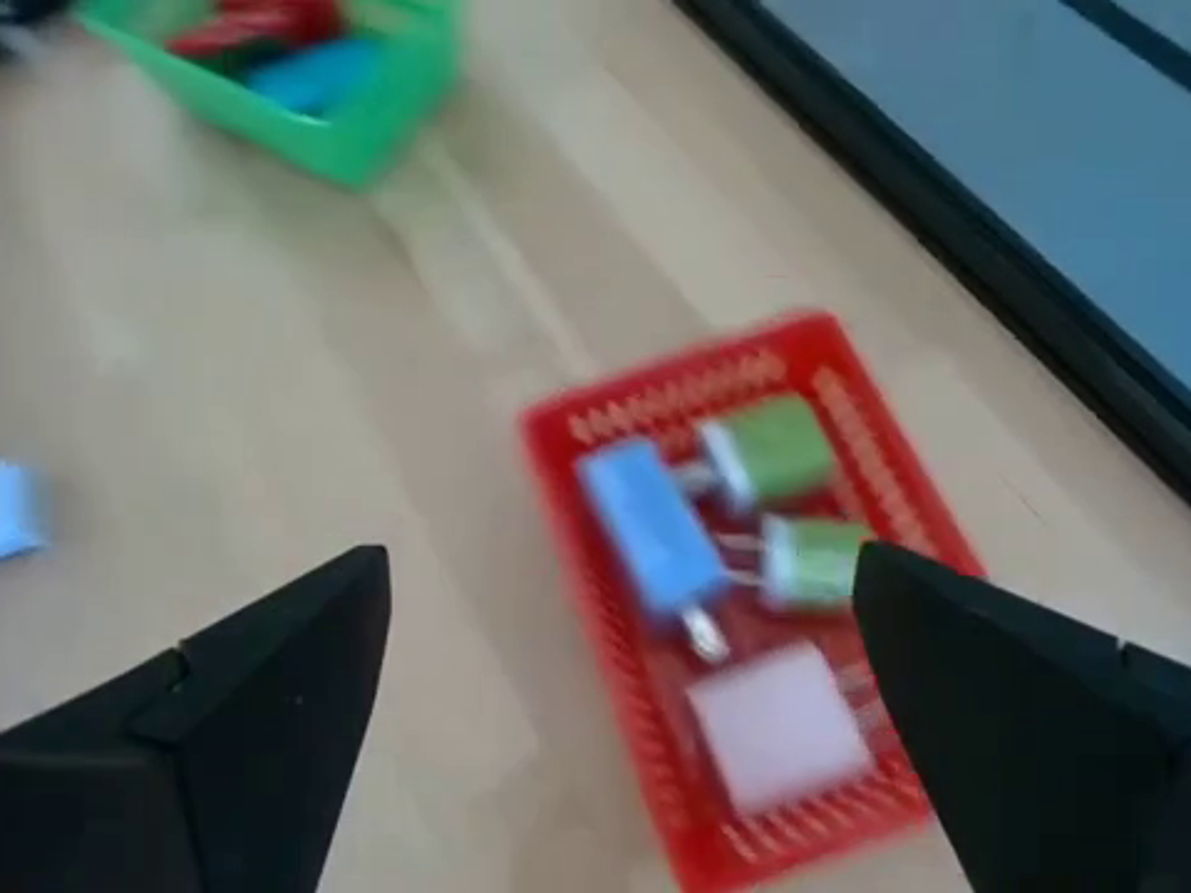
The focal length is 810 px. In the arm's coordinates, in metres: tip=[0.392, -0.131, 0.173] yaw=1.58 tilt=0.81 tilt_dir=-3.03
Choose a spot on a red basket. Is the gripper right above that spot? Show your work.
Red basket: pixel (728, 852)
Spot straight below the gripper: (648, 717)
Offset right in the image ≈ 0.021 m
Offset up in the image ≈ -0.036 m
Image right, in the arm's axes = (cos(yaw), sin(yaw)) = (cos(1.58), sin(1.58)) = (-0.009, 1.000)
Image up, in the arm's axes = (-sin(yaw), cos(yaw)) = (-1.000, -0.009)
Move = offset right × image right + offset up × image up = 0.021 × (-0.009, 1.000) + (-0.036) × (-1.000, -0.009) = (0.036, 0.021) m
Target = tip + move = (0.392, -0.131) + (0.036, 0.021) = (0.428, -0.110) m
Length of the move = √(0.036² + 0.021²) = 0.042 m
Lined up (within 0.02 m)? 0.042 ≥ 0.02, so no
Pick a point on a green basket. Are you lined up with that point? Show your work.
Green basket: pixel (343, 145)
Spot straight below the gripper: (648, 717)
Offset right in the image ≈ -0.123 m
Offset up in the image ≈ 0.242 m
Image right, in the arm's axes = (cos(yaw), sin(yaw)) = (cos(1.58), sin(1.58)) = (-0.009, 1.000)
Image up, in the arm's axes = (-sin(yaw), cos(yaw)) = (-1.000, -0.009)
Move = offset right × image right + offset up × image up = -0.123 × (-0.009, 1.000) + 0.242 × (-1.000, -0.009) = (-0.241, -0.125) m
Target = tip + move = (0.392, -0.131) + (-0.241, -0.125) = (0.151, -0.256) m
Length of the move = √((-0.241)² + (-0.125)²) = 0.271 m
Lined up (within 0.02 m)? 0.271 ≥ 0.02, so no
